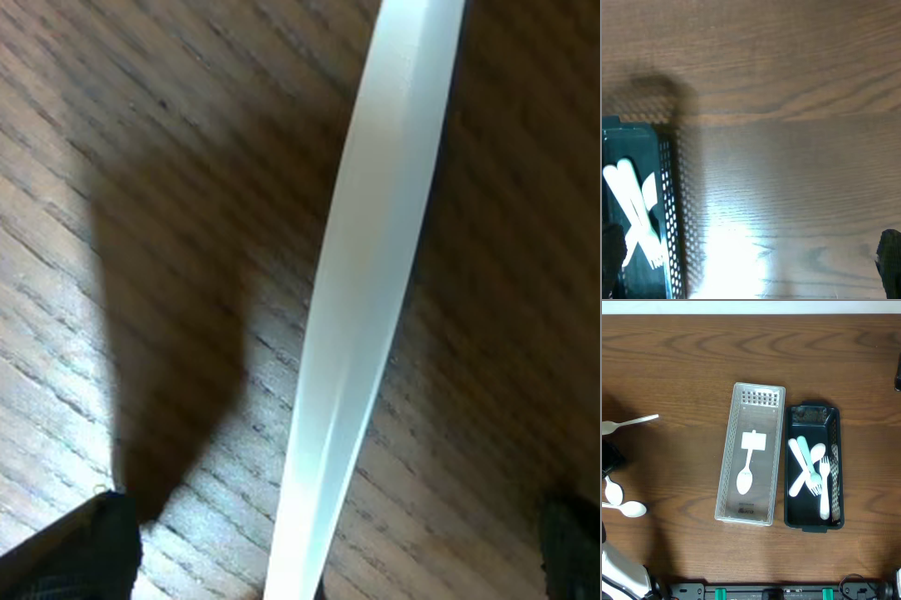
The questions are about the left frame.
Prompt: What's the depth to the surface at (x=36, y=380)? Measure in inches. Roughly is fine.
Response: ~4 in

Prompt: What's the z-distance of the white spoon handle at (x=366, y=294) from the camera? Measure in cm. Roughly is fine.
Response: ~8 cm

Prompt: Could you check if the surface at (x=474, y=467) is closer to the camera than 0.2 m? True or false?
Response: true

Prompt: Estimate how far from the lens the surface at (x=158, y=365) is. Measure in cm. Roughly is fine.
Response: ~9 cm

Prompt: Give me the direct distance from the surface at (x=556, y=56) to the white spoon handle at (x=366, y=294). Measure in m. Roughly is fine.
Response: ~0.04 m

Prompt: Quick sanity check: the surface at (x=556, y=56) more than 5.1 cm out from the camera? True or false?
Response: true

